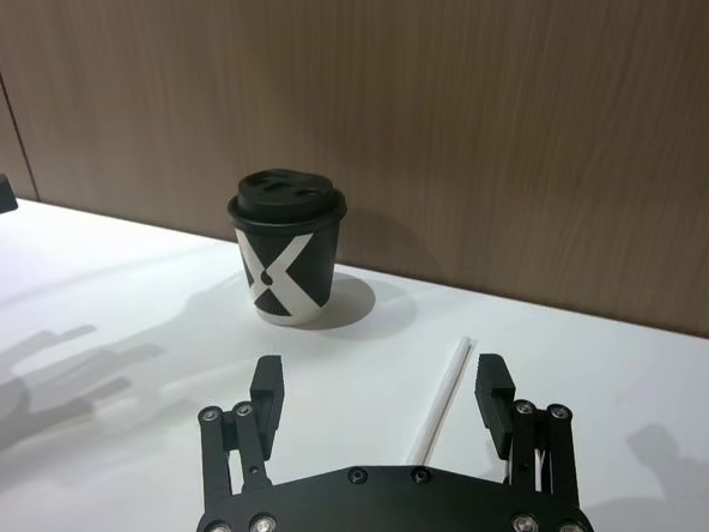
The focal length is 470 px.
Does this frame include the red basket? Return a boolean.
False

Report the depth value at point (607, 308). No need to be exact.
395 mm.

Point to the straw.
(444, 396)

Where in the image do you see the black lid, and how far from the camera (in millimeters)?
(286, 194), 343 mm

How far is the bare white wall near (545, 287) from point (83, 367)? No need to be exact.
I can't spot any bare white wall.

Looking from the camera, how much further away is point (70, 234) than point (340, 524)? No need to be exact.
426 mm.

